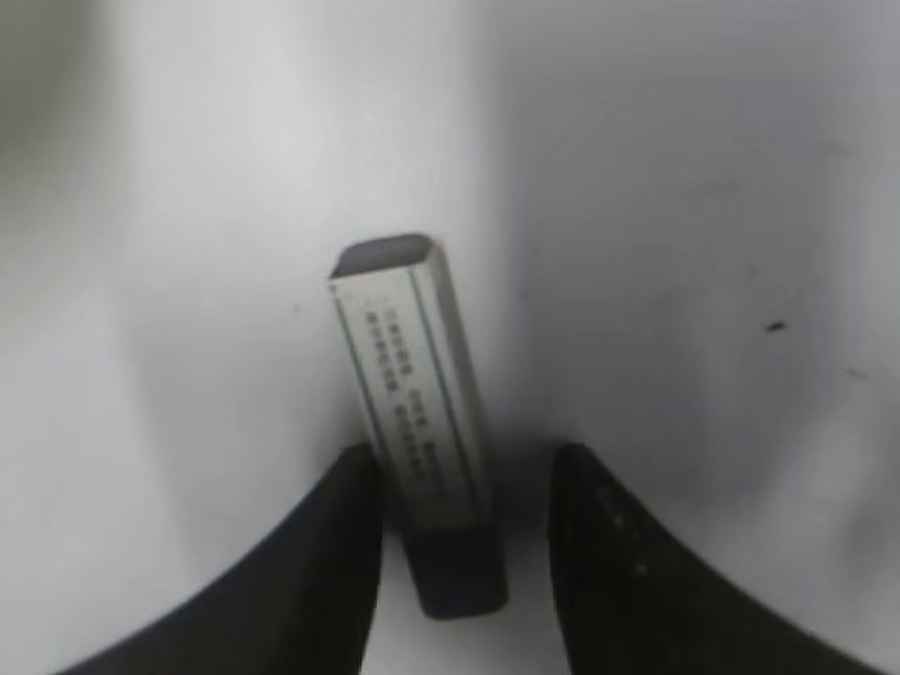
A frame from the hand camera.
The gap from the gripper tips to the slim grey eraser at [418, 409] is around 2.3 cm.
